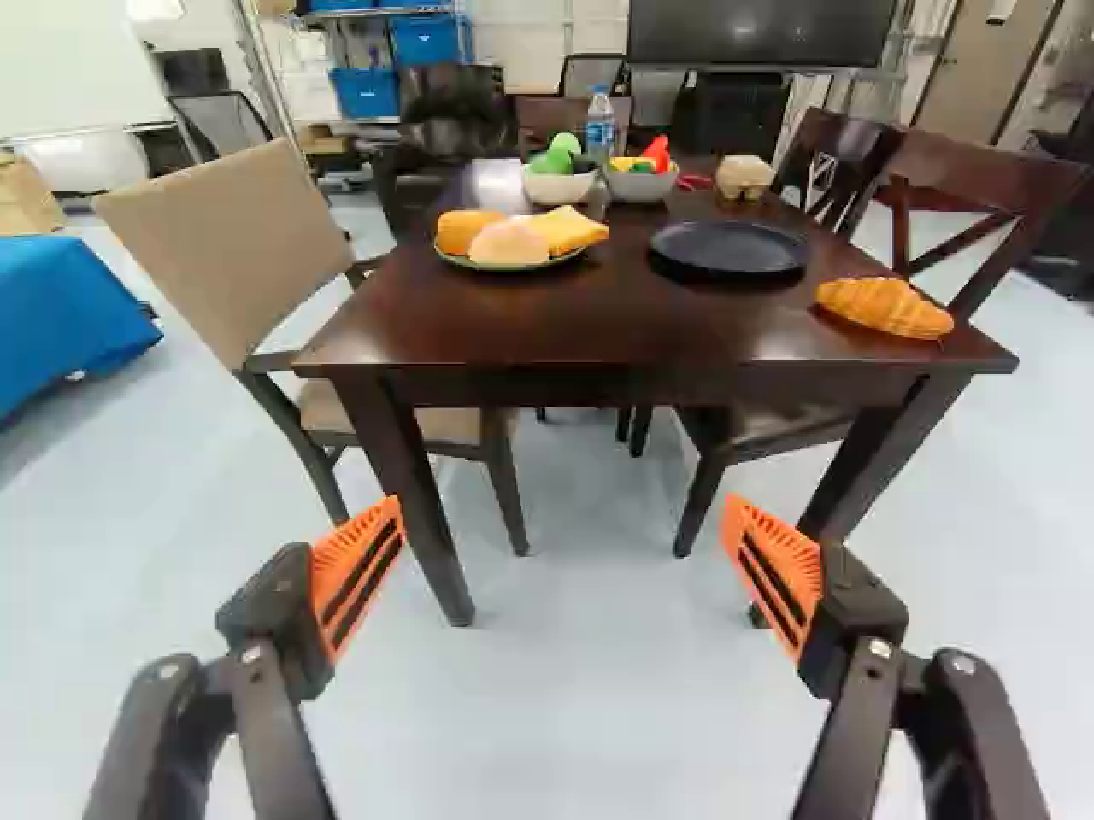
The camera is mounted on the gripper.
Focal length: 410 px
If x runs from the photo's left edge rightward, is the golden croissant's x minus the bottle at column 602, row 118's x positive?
yes
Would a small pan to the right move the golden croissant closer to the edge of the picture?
no
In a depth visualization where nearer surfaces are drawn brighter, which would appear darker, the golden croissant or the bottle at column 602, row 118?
the bottle
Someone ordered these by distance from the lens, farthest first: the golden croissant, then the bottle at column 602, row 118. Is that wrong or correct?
wrong
